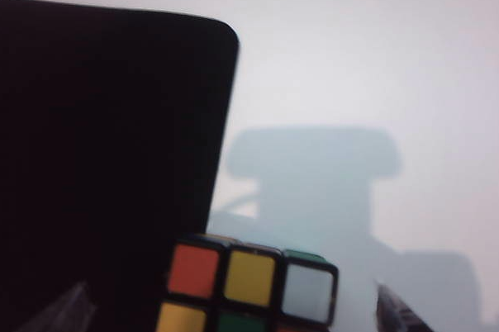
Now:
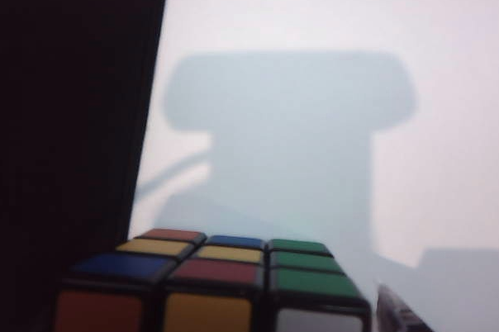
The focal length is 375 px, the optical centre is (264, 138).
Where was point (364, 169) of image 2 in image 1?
[361, 206]
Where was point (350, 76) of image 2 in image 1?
[351, 144]
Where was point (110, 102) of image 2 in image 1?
[195, 159]
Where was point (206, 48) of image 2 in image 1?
[257, 125]
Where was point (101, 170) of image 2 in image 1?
[187, 203]
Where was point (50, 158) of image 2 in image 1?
[155, 195]
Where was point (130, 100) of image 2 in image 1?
[207, 157]
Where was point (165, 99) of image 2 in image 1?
[230, 157]
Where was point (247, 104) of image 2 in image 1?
[283, 161]
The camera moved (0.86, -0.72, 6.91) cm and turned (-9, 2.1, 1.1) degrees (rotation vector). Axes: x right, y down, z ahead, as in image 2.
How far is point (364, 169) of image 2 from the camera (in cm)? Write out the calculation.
In image 1: (361, 206)
Lens distortion: small
With the camera's turn undone = (361, 206) rotated by (9, -2.1, -1.1) degrees = (346, 144)
Shift in y = 144 - 169 = -25 px
Pixels from centre = 144 - 138 = 6 px
Depth = (focal length * move down - pixels from centre * move ahead) / shift = (375 * (-0.72) - 6 * 6.91) / (-25) = (-270 - 41.46) / (-25) = -311.46 / (-25) = 12.5 cm
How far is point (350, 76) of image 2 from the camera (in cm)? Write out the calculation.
In image 1: (351, 144)
Lens distortion: small
With the camera's turn undone = (351, 144) rotated by (9, -2.1, -1.1) degrees = (337, 83)
Shift in x = 337 - 350 = -13 px
Pixels from centre = 337 - 264 = 73 px
Depth = (focal length * move right - pixels from centre * move ahead) / shift = (375 * 0.86 - 73 * 6.91) / (-13) = (322.5 - 504.43) / (-13) = -181.93 / (-13) = 14.0 cm
